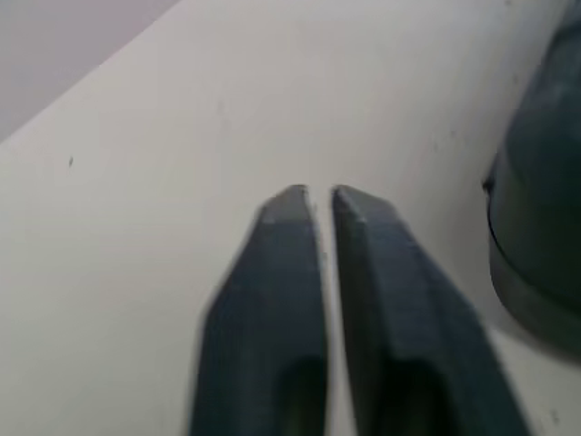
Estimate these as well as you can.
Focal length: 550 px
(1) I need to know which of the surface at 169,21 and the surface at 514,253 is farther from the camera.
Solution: the surface at 169,21
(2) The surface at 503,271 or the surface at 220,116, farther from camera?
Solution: the surface at 220,116
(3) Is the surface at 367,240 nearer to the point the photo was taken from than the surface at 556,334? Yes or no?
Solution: yes
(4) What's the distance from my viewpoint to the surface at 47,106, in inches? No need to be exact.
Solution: about 10 inches
